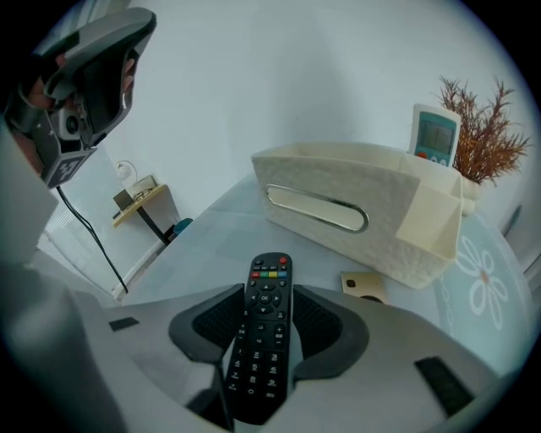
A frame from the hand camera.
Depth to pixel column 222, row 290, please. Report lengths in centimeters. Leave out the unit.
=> 8.3
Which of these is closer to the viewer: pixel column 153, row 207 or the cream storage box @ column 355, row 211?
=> cream storage box @ column 355, row 211
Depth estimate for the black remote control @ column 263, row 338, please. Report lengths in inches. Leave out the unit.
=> 3.1
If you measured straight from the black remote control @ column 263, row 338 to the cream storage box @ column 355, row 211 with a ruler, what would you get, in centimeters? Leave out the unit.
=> 12.8
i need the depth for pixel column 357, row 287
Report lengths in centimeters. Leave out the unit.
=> 9.4
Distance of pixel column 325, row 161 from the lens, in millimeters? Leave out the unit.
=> 91
